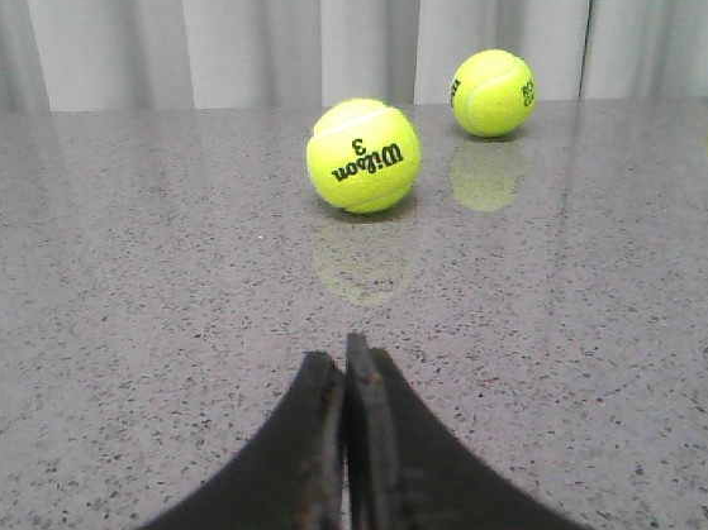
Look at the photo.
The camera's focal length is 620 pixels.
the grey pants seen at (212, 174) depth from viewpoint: Grey pants not found
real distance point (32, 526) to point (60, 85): 584 millimetres
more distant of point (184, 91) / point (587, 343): Point (184, 91)
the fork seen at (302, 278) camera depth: Not in view
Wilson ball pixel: (364, 156)
